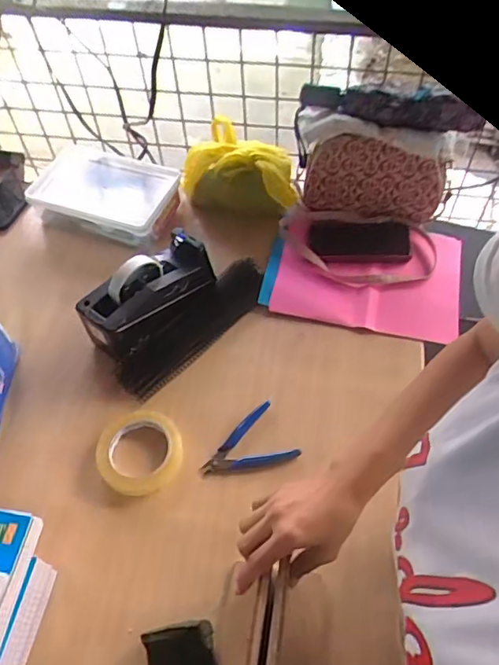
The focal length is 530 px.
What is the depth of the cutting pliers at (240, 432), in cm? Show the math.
Opposite edges: (201, 470), (301, 450)
True size across the view ≈ 12.9 cm
Apparent size = √((301 - 201)² + (470 - 450)²) = 102 px
Depth = focal length · true size / apparent size = 530 · 12.9 / 102 = 67.0 cm
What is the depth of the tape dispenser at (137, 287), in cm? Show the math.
Opposite edges: (91, 340), (204, 245)
True size across the view ≈ 21.3 cm
Apparent size = √((204 - 91)² + (340 - 245)²) = 148 px
Depth = focal length · true size / apparent size = 530 · 21.3 / 148 = 76.3 cm
